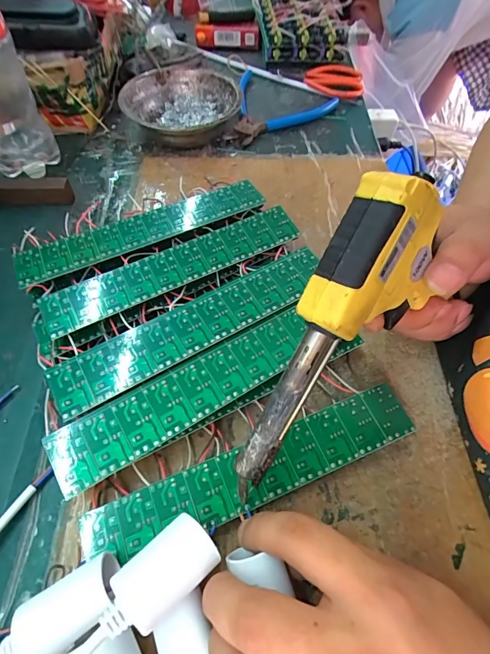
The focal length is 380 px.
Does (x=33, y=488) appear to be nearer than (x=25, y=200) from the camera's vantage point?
Yes

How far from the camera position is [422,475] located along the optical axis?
241mm

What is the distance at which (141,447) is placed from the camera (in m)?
0.22

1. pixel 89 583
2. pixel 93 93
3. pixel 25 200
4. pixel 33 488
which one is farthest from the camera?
pixel 93 93

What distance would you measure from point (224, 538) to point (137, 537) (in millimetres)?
50

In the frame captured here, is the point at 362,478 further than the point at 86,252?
No

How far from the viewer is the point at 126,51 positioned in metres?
0.52

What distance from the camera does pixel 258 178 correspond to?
0.40 metres

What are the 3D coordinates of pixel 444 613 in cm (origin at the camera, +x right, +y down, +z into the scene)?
(8.0, 11.4, 15.3)

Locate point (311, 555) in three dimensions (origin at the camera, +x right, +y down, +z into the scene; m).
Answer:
(0.028, 0.096, 0.160)

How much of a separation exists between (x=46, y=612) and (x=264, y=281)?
0.22m

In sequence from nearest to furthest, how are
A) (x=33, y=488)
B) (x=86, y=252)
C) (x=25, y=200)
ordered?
(x=33, y=488), (x=86, y=252), (x=25, y=200)

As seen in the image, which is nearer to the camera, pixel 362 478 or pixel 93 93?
pixel 362 478

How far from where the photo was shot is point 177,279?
0.29 metres

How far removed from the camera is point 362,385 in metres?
0.27

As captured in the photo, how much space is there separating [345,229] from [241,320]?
0.335ft

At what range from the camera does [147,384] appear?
9.40 inches

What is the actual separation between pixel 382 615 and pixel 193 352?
6.39 inches

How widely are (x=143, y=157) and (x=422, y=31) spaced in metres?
0.93

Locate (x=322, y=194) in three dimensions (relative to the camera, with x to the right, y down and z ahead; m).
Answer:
(0.078, -0.134, 0.385)

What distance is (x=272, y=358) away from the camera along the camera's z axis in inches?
9.97

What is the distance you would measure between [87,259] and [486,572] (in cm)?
32.7

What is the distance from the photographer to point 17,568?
21.5 cm
